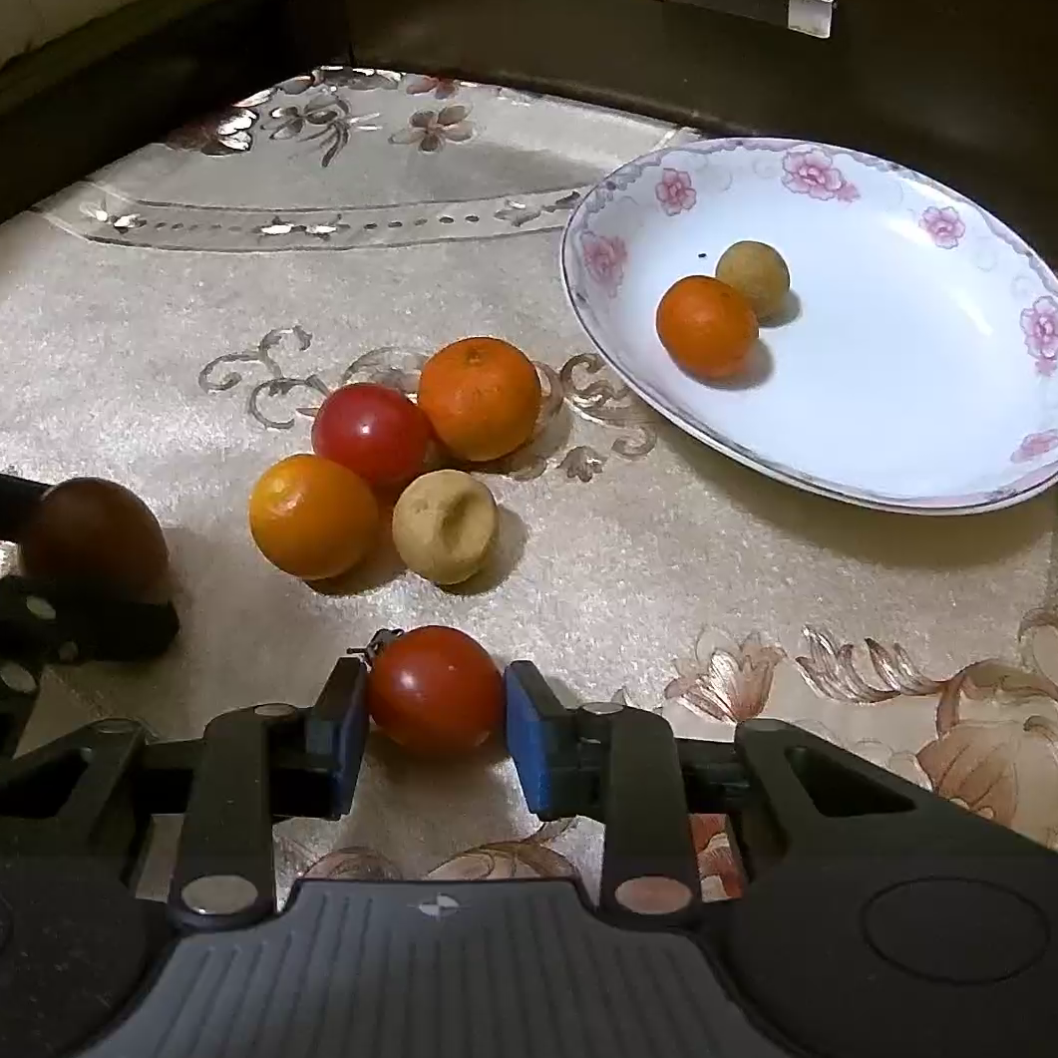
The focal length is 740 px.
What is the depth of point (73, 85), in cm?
31.7
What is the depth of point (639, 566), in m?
0.186
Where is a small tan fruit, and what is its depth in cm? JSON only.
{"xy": [447, 522], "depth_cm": 17.8}
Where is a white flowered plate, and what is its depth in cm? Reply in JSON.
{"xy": [928, 369], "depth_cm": 20.4}
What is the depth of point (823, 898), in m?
0.051
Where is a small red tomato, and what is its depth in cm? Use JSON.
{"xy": [436, 693], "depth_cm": 13.1}
